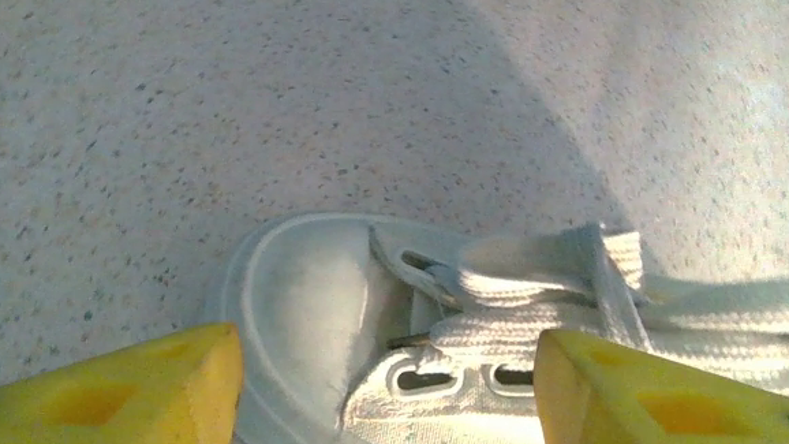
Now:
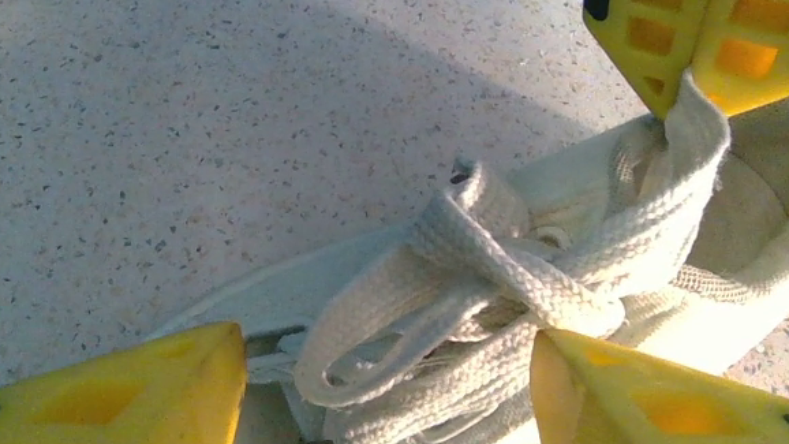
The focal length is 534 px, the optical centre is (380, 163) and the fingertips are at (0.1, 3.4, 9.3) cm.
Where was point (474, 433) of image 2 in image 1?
[528, 402]
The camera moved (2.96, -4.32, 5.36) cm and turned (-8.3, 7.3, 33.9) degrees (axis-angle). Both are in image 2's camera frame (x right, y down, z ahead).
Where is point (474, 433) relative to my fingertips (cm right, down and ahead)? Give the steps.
Same point in image 1: (528, 402)
Lens distortion: small
With the camera's turn undone = (528, 402) rotated by (8.3, -7.3, -33.9) degrees = (534, 218)
Disparity in y = 218 - 433 = -215 px
Pixels from centre = 218 - 163 = 55 px
Depth = (focal length * move down - pixels from centre * move ahead) / disparity = (534 * (-4.32) - 55 * 5.36) / (-215) = (-2306.88 - 294.8) / (-215) = -2601.68 / (-215) = 12.1 cm
Right of the camera = (x - centre x) * depth / focal length = (474 - 380) * 12.1 / 534 = 2.1 cm
Down from the camera = (y - centre y) * depth / focal length = (433 - 163) * 12.1 / 534 = 6.1 cm
From the fingertips = (right, down, depth) - fingertips = (2.1, 6.1, 12.1) - (0.1, 3.4, 9.3) = (2.0, 2.7, 2.8) cm
Would the fingertips close on that exact spot? no
